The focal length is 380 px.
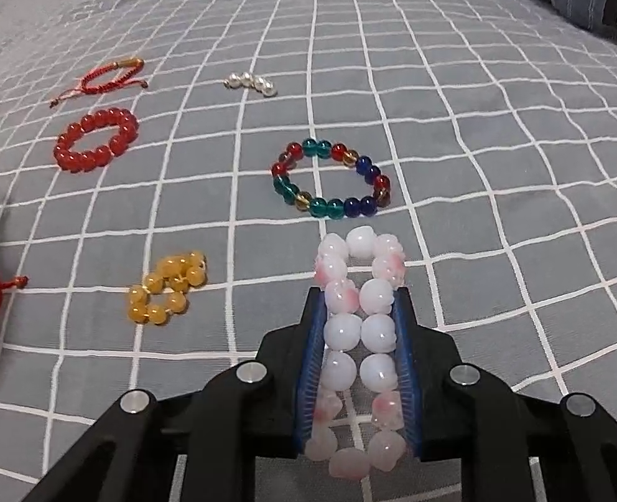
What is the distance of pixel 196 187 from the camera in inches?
8.69

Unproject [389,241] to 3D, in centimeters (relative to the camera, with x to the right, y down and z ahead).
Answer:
(2.7, -0.3, 12.8)

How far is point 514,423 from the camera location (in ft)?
0.190

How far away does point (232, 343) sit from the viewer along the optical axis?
0.554 feet

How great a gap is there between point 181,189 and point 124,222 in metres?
0.041

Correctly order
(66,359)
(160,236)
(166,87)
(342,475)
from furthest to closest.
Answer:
1. (166,87)
2. (160,236)
3. (66,359)
4. (342,475)

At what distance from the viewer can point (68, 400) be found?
151mm

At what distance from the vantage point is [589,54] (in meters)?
0.277

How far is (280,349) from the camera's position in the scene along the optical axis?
0.092 metres

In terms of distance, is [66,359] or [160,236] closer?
[66,359]

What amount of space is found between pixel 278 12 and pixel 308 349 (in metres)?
0.418

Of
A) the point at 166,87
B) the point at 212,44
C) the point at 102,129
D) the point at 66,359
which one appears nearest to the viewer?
the point at 66,359

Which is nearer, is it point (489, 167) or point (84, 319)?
point (84, 319)

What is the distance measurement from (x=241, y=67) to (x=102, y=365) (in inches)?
9.98

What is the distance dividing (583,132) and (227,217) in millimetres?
250

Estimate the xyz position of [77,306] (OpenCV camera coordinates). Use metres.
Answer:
(-0.126, 0.033, 0.180)

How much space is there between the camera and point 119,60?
1.127 ft

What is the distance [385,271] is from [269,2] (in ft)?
1.441

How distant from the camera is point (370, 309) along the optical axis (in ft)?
0.375

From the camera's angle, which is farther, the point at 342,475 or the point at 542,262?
the point at 542,262

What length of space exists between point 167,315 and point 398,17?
0.368m

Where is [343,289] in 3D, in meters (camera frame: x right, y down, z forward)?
(0.010, 0.012, 0.116)

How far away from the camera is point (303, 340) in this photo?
9.3 cm
